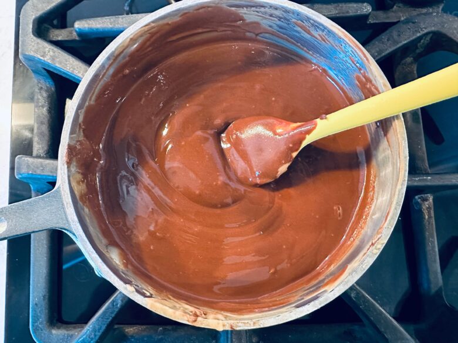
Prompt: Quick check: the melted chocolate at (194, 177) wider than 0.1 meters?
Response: yes

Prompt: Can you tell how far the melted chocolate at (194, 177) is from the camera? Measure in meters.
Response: Along the camera's viewing axis, the melted chocolate at (194, 177) is 0.372 meters out.

